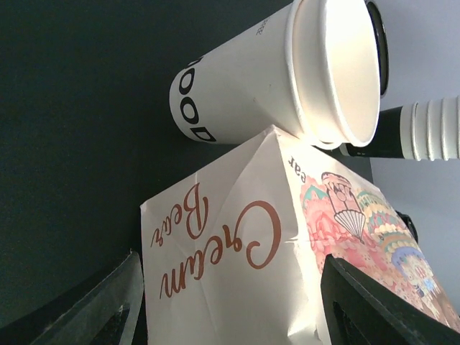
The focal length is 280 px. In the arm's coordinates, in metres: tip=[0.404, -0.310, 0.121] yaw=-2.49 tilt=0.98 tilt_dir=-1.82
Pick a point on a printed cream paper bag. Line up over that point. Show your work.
Printed cream paper bag: at (238, 237)
Spot straight below the gripper: (94, 240)
Offset right in the picture ~ 0.022 m
Offset up in the picture ~ 0.008 m
Picture right, in the arm's axes = (cos(yaw), sin(yaw)) = (cos(-2.49), sin(-2.49)) = (-0.795, -0.606)
Picture up, in the arm's axes = (-sin(yaw), cos(yaw)) = (0.606, -0.795)
Move = offset right * picture right + offset up * picture up = 0.022 * (-0.795, -0.606) + 0.008 * (0.606, -0.795) = (-0.013, -0.020) m
Goal = tip + move = (0.404, -0.310) + (-0.013, -0.020) = (0.391, -0.330) m
Distance to move = sqrt((-0.013)**2 + (-0.020)**2) = 0.024 m
Lined up already (within 0.02 m)? 0.024 >= 0.02, so no
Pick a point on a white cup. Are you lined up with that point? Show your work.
White cup: at (299, 73)
Spot straight below the gripper: (94, 240)
Offset right in the picture ~ 0.037 m
Offset up in the picture ~ 0.082 m
Picture right, in the arm's axes = (cos(yaw), sin(yaw)) = (cos(-2.49), sin(-2.49)) = (-0.795, -0.606)
Picture up, in the arm's axes = (-sin(yaw), cos(yaw)) = (0.606, -0.795)
Move = offset right * picture right + offset up * picture up = 0.037 * (-0.795, -0.606) + 0.082 * (0.606, -0.795) = (0.020, -0.088) m
Goal = tip + move = (0.404, -0.310) + (0.020, -0.088) = (0.424, -0.398) m
Distance to move = sqrt(0.020**2 + (-0.088)**2) = 0.090 m
Lined up (within 0.02 m)? 0.090 >= 0.02, so no
